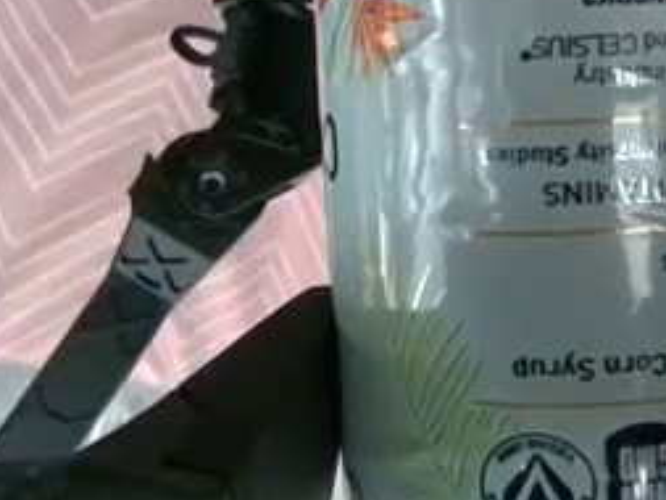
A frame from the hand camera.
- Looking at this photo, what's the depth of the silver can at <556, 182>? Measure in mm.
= 75
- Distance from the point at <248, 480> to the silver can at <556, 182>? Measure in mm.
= 36
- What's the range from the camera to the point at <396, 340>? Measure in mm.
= 85
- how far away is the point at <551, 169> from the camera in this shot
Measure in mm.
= 75
